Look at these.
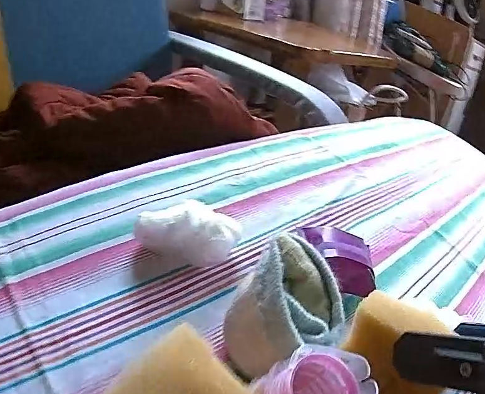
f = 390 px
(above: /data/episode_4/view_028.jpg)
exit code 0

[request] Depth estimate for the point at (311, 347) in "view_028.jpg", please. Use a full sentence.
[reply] The z-distance from the camera to the point at (311, 347) in "view_028.jpg" is 5.3 inches.
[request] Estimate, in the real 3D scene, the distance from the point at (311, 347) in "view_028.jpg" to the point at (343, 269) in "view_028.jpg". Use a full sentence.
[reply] The 3D distance between the point at (311, 347) in "view_028.jpg" and the point at (343, 269) in "view_028.jpg" comes to 4.4 inches.
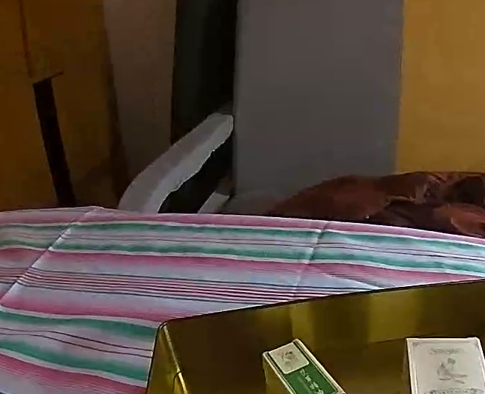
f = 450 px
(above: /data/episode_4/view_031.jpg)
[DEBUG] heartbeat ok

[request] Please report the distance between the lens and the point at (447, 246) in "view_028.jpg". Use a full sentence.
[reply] The point at (447, 246) in "view_028.jpg" is at a depth of 13.3 inches.
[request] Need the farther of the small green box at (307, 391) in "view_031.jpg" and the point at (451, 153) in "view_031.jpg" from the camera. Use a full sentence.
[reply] For the small green box at (307, 391) in "view_031.jpg" versus the point at (451, 153) in "view_031.jpg", the deeper object is the point at (451, 153) in "view_031.jpg".
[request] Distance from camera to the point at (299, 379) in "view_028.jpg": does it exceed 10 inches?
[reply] no
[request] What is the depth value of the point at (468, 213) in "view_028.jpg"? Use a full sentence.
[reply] The camera is separated from the point at (468, 213) in "view_028.jpg" by 16.1 inches.
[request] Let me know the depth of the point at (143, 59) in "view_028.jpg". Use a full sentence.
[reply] The distance between the camera and the point at (143, 59) in "view_028.jpg" comes out to 32.2 inches.
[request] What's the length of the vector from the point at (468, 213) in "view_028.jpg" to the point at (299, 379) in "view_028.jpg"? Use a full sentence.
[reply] The direct distance between the point at (468, 213) in "view_028.jpg" and the point at (299, 379) in "view_028.jpg" works out to 15.0 inches.
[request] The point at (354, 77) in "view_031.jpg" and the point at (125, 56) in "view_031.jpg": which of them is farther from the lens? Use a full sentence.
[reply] Of the point at (354, 77) in "view_031.jpg" and the point at (125, 56) in "view_031.jpg", the one with the larger depth is the point at (125, 56) in "view_031.jpg".
